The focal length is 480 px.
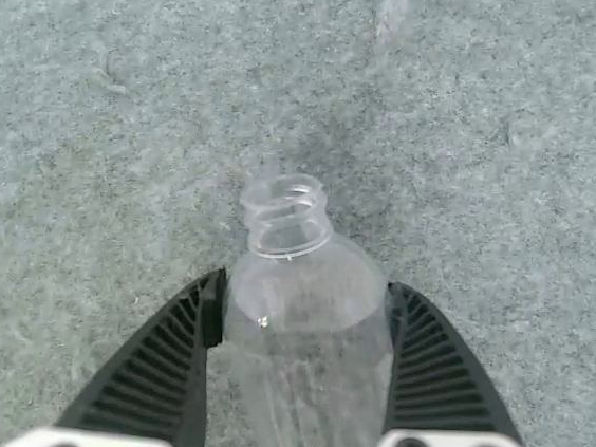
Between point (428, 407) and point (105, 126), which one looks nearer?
point (428, 407)

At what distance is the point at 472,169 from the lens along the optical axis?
0.264 m

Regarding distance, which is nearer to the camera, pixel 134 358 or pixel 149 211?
pixel 134 358

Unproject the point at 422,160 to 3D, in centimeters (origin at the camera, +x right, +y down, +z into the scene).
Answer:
(7.0, -3.6, 26.6)

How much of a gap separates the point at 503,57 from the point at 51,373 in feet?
0.998

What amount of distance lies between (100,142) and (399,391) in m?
0.231

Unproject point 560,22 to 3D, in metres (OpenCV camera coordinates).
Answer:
(0.169, -0.130, 0.304)

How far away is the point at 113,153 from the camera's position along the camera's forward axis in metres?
0.266

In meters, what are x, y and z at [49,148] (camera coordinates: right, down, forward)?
(-0.138, -0.042, 0.267)

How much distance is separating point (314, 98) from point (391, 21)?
0.078 metres

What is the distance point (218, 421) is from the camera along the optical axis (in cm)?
21.8

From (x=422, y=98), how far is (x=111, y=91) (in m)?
0.184

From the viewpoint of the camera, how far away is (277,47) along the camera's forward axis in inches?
11.64

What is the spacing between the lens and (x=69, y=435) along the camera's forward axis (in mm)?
77

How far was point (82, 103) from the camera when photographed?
279mm

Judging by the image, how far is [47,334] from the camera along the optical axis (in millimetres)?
230

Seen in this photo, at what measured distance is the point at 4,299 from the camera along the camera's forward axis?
23.5 cm

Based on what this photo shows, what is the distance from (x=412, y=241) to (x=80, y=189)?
0.179 metres

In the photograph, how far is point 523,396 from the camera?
21.9 centimetres

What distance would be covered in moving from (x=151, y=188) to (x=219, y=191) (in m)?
0.036
